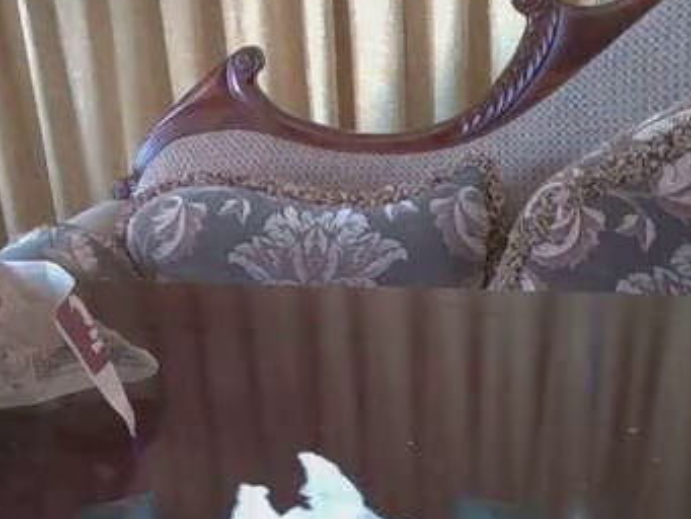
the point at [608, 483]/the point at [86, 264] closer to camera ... point at [608, 483]
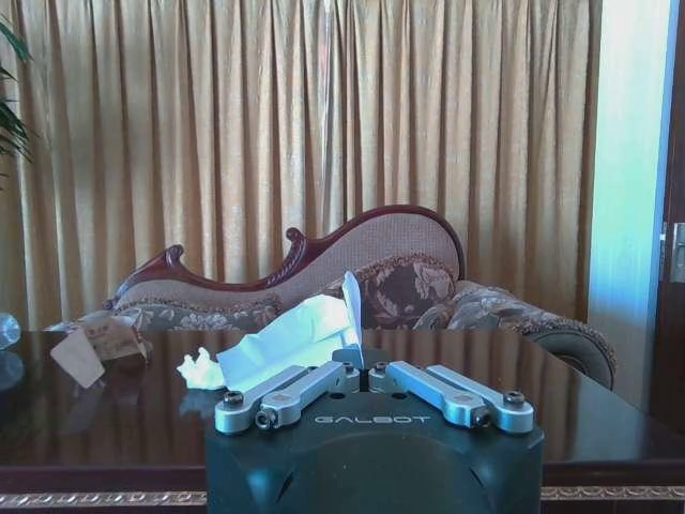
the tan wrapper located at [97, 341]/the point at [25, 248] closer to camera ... tan wrapper located at [97, 341]
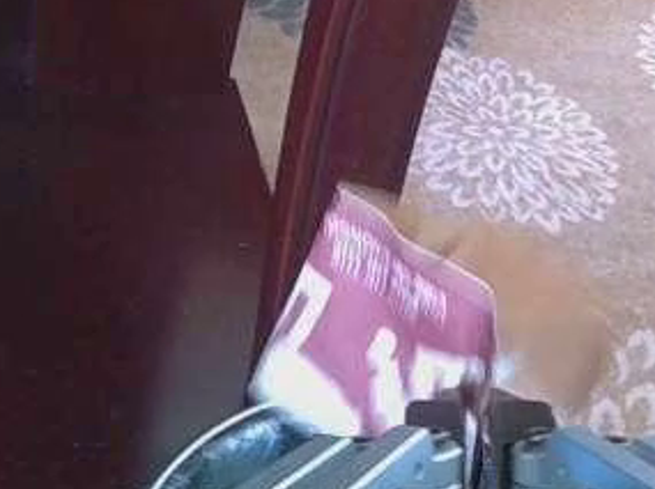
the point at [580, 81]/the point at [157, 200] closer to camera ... point at [157, 200]
